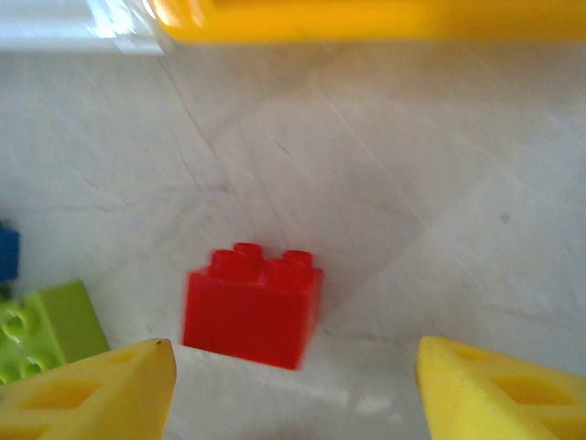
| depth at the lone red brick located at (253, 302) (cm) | 9 |
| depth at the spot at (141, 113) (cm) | 12 |
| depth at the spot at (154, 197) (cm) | 13 |
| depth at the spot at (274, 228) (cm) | 12 |
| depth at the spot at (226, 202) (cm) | 12 |
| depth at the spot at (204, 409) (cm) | 13 |
